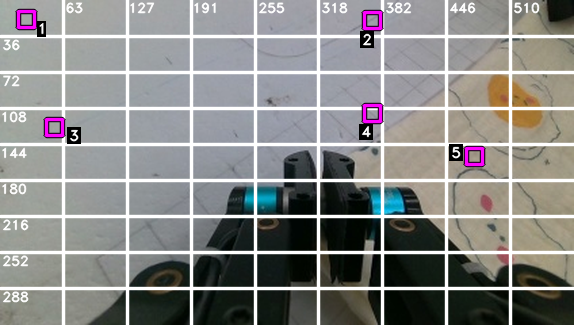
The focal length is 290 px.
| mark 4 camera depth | 161 mm |
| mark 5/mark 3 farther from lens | mark 5 |
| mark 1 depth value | 151 mm |
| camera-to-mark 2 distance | 204 mm |
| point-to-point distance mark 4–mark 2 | 84 mm |
